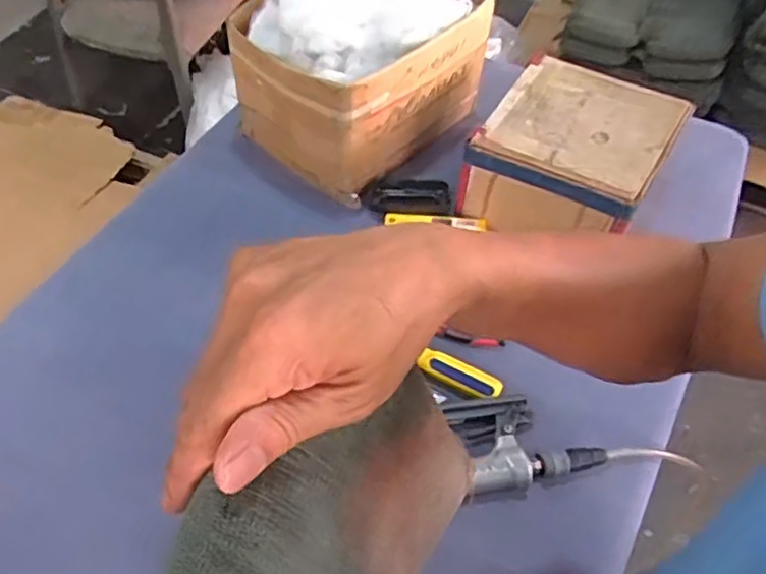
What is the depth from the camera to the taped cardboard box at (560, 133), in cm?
85.5
